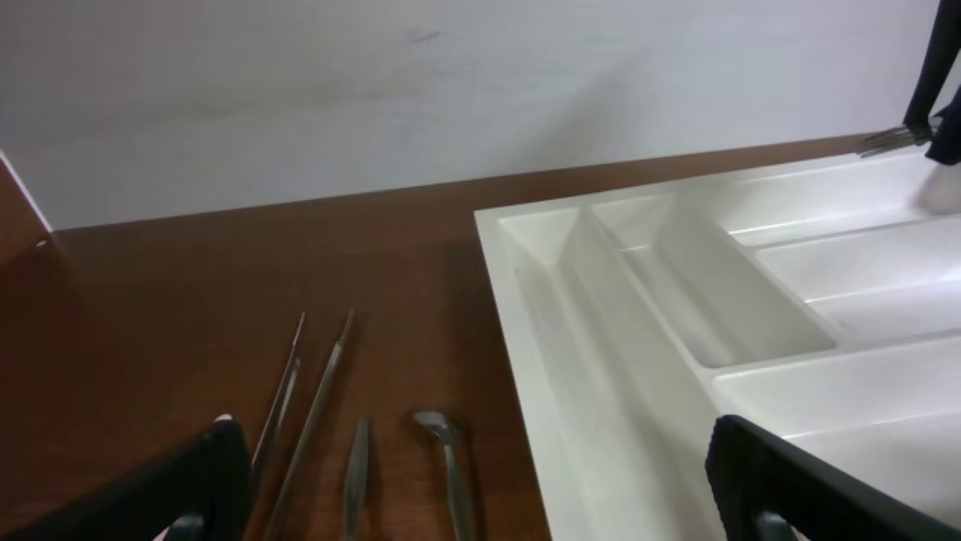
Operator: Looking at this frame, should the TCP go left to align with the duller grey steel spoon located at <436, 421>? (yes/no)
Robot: Yes.
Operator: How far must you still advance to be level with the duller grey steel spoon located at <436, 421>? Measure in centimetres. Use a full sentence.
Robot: The approach-axis offset between the TCP and the duller grey steel spoon located at <436, 421> is 15.8 centimeters.
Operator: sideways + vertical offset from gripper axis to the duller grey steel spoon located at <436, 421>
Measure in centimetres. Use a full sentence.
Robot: The in-plane displacement from the gripper axis to the duller grey steel spoon located at <436, 421> amounts to 2.8 centimeters left and 14.2 centimeters down.
